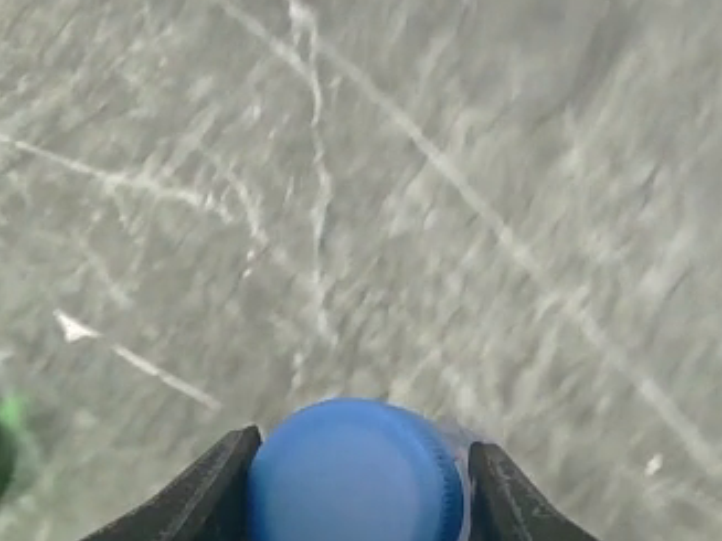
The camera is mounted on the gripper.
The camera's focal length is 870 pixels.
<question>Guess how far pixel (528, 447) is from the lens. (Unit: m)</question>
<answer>Looks like 0.414 m.</answer>
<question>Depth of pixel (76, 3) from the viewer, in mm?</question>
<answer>Somewhere near 535 mm.</answer>
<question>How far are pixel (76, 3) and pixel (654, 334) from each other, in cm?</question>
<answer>Estimated: 38.4 cm.</answer>
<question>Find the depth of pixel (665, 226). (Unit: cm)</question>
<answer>It's roughly 47.5 cm from the lens.</answer>
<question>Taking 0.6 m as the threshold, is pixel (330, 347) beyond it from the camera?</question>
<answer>No.</answer>
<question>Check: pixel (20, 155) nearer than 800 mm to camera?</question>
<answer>Yes.</answer>
